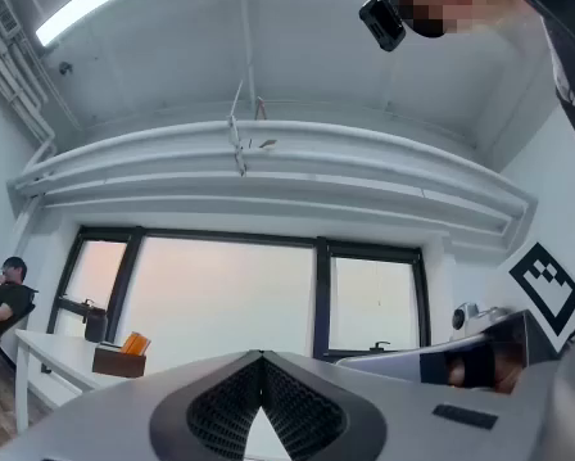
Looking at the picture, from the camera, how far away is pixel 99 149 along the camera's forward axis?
0.958 m

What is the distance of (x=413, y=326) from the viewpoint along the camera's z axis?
1314 millimetres

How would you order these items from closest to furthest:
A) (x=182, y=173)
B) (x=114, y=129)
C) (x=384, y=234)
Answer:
(x=182, y=173) < (x=384, y=234) < (x=114, y=129)

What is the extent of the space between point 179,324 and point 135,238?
0.915 m

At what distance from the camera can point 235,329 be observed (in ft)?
4.140

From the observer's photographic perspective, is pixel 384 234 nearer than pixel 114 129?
Yes

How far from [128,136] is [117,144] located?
10.5cm

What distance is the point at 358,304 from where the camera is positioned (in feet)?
4.514

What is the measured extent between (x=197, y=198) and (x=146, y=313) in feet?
3.480

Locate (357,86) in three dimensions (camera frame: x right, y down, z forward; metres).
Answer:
(0.739, -1.470, 1.758)

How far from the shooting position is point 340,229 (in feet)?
4.741

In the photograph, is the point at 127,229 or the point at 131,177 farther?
the point at 127,229

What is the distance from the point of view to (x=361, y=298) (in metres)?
1.399

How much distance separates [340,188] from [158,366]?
1960 mm

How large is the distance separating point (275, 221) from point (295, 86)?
1457mm

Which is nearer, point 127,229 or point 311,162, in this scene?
point 311,162

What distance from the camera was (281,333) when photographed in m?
1.270

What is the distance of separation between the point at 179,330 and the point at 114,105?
2836 millimetres

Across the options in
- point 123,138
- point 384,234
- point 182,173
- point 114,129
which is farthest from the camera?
point 114,129

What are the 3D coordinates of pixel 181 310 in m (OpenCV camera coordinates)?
(-0.829, 0.622, 1.299)

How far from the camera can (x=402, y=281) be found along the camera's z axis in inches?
58.51

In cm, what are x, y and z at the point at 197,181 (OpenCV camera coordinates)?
(-68.1, -38.9, 137.5)

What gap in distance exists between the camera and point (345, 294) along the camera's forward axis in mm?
1408
